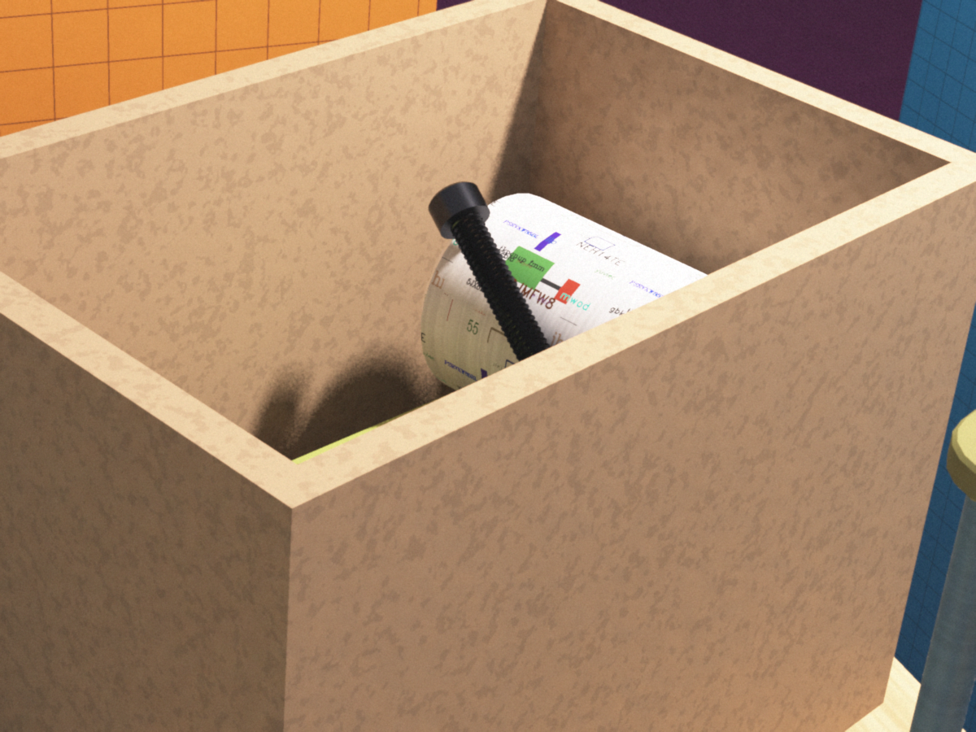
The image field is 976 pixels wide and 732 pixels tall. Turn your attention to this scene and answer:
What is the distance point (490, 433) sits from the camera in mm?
499

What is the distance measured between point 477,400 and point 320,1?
0.619 meters

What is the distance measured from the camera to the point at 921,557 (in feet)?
4.042

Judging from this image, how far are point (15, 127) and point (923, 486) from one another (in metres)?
0.541

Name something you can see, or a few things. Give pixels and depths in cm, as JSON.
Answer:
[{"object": "bolt", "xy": [487, 264], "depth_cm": 67.5}]

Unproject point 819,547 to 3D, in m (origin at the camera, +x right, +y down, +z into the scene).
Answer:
(0.108, 0.059, 0.663)

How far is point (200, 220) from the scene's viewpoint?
66.4 centimetres

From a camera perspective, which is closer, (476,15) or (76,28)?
(476,15)

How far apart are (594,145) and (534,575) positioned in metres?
0.255

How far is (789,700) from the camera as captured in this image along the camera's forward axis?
69.6cm

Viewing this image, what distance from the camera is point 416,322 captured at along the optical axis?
0.769 m

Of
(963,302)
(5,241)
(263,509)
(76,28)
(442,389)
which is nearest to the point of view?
(263,509)

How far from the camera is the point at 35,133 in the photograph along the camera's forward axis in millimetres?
611

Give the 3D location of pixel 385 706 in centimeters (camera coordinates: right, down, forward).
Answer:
(-2.6, 8.6, 51.5)

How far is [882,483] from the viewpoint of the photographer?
67.9 centimetres

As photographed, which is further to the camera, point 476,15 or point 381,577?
point 476,15

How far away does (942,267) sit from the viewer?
644mm

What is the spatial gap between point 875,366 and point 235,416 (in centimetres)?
22.5
